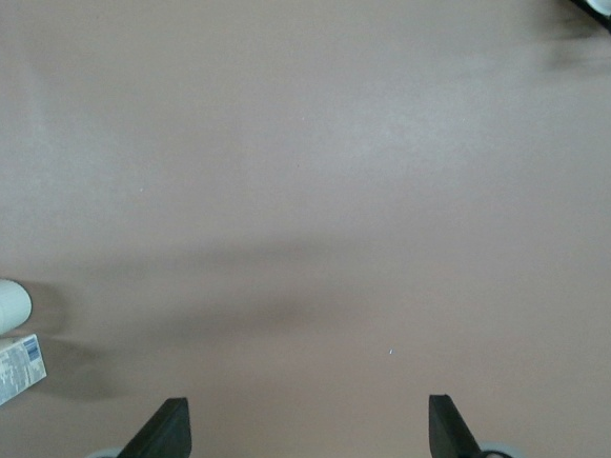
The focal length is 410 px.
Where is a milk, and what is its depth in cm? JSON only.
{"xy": [20, 367], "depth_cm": 59.2}
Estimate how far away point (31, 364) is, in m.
0.609
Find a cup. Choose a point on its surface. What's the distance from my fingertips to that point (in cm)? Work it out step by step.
Where the fingertips would meet: at (311, 402), depth ≈ 16.4 cm
Cup: at (11, 303), depth ≈ 57.7 cm
Ahead = object depth − fingertip depth = 57.7 − 16.4 = 41.3 cm
Right of the fingertips ≈ -45.8 cm
Down from the fingertips ≈ 1.1 cm
Total distance = √(ahead² + right² + down²) = √(41.3² + (-45.8)² + 1.1²) = 61.7 cm
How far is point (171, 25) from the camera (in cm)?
54.4
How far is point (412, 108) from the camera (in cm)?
55.9
